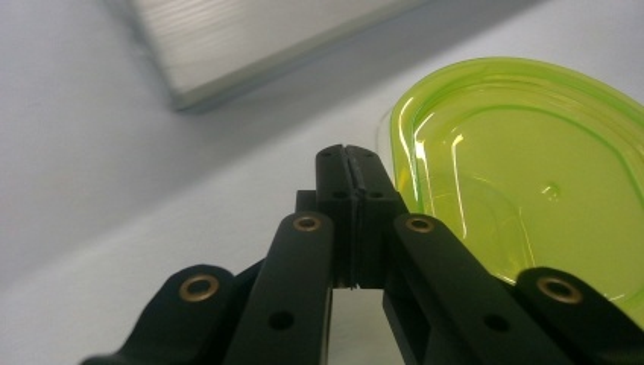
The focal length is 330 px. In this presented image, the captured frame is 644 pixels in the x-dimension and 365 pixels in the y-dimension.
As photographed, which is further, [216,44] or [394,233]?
[216,44]

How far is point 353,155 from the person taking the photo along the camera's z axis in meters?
0.112

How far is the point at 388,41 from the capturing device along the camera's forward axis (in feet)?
0.675

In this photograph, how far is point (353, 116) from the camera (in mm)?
179

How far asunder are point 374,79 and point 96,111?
0.487ft

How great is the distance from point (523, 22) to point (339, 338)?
0.788 feet

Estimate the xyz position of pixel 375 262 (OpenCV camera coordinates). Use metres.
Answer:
(0.014, 0.020, 0.085)

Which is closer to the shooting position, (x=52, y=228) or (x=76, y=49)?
(x=52, y=228)

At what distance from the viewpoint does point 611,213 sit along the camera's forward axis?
0.162 m

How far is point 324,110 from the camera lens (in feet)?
0.585

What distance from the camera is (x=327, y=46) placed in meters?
0.195

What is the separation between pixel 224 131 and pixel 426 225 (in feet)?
0.398

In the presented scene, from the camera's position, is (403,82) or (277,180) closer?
(277,180)

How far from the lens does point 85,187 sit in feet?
0.484

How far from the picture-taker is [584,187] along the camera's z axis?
0.166 m

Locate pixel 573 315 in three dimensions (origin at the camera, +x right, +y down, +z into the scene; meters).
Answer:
(0.042, 0.022, 0.055)

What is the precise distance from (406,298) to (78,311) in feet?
0.415
